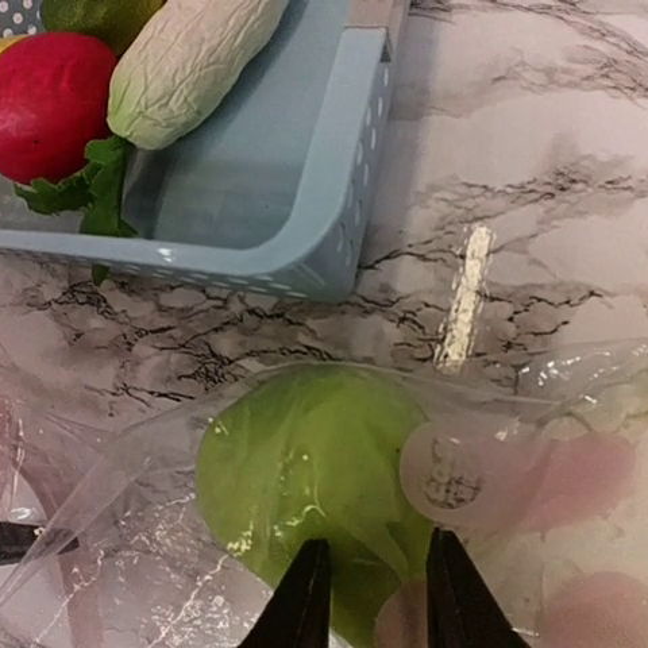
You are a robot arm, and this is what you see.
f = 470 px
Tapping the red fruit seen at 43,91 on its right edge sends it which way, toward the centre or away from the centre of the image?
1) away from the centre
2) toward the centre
1
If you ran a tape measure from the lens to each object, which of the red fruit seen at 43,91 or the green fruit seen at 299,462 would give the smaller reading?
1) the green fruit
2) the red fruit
1
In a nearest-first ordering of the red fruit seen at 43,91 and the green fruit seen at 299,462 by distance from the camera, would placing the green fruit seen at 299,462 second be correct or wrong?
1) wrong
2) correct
1
